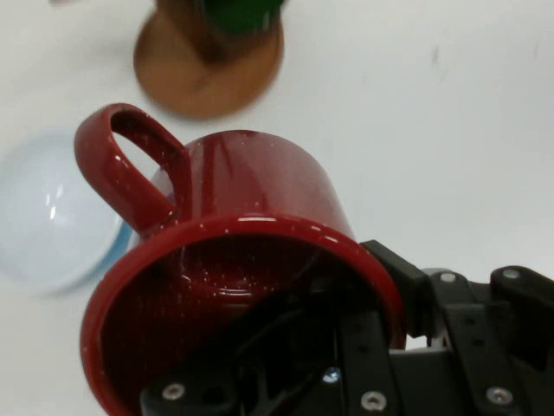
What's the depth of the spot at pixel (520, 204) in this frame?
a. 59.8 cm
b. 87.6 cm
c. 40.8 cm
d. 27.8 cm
c
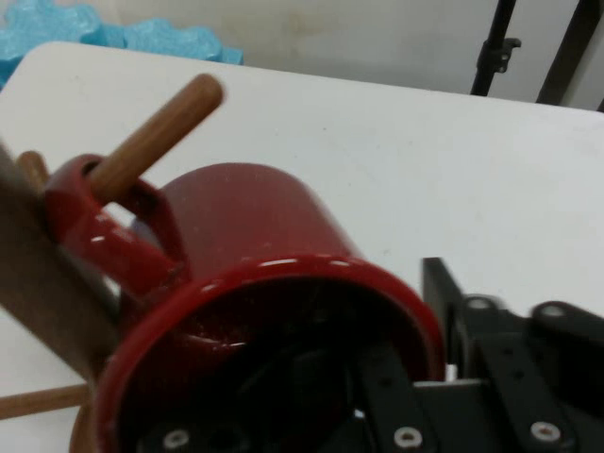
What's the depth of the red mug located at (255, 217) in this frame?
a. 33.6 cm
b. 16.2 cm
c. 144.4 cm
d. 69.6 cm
b
